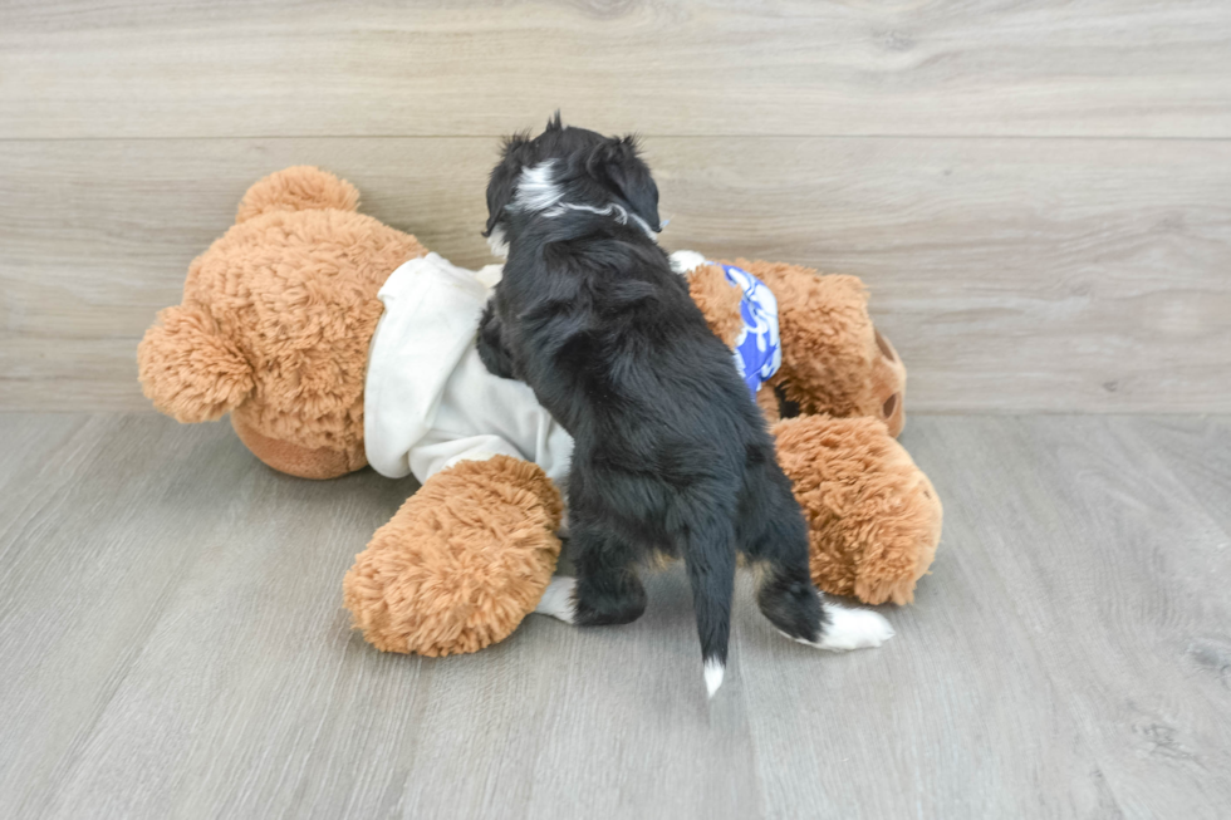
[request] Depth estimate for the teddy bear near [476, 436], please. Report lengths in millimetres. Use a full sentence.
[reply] Along the camera's viewing axis, the teddy bear near [476, 436] is 740 mm out.
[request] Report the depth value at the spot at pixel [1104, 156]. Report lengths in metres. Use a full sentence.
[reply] Looking through the camera, the spot at pixel [1104, 156] is about 0.799 m away.
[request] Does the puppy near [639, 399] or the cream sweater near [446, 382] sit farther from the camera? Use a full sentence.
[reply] Of the two, the puppy near [639, 399] and the cream sweater near [446, 382], the farther is the cream sweater.
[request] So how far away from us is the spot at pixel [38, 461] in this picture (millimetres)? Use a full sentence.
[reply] The distance from the camera to the spot at pixel [38, 461] is 826 mm.
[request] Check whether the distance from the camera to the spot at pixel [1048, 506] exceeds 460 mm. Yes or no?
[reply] yes
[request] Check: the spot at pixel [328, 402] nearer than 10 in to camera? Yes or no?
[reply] no
